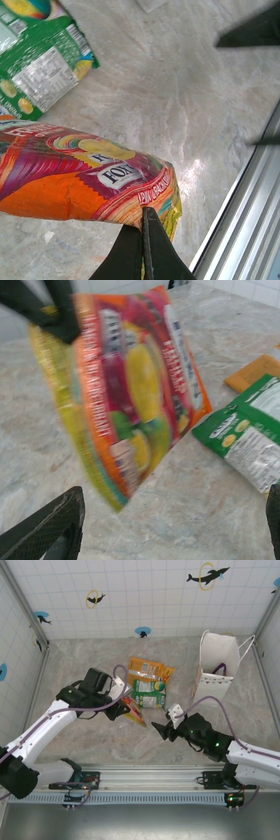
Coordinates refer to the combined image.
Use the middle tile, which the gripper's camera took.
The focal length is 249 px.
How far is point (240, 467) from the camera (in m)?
0.273
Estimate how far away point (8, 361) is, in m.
0.485
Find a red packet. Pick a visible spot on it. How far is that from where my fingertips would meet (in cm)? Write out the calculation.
Where the fingertips would meet: at (176, 498), depth ≈ 9.5 cm
Red packet: at (130, 388), depth ≈ 15.5 cm
Ahead = object depth - fingertip depth = 15.5 - 9.5 = 6.0 cm
Right of the fingertips ≈ -2.7 cm
Down from the fingertips ≈ -4.7 cm
Straight-line distance = √(ahead² + right² + down²) = √(6.0² + (-2.7)² + (-4.7)²) = 8.1 cm
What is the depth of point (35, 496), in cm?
27.3
